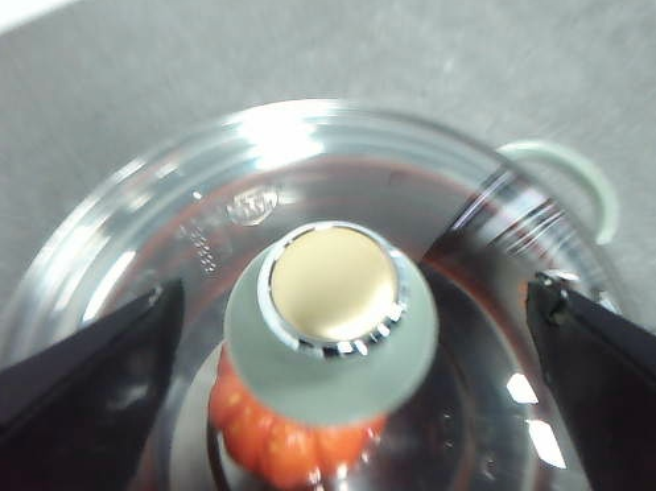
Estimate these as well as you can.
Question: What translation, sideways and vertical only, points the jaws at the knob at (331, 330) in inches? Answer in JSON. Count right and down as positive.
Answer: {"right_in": -0.3, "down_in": 1.5}

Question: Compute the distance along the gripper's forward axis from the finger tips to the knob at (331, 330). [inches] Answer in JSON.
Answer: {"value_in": 1.6}

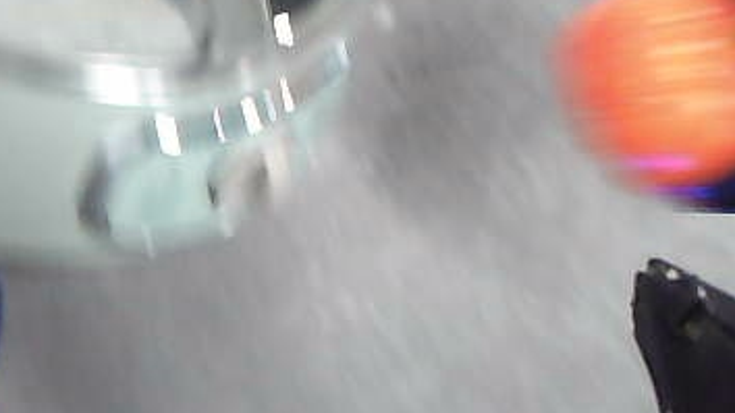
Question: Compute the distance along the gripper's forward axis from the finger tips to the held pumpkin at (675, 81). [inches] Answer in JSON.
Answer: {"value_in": 6.0}

